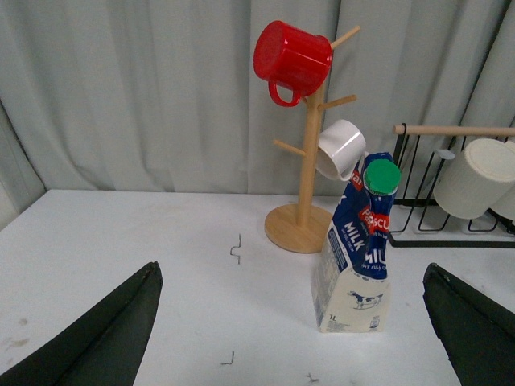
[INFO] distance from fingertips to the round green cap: 21.1cm
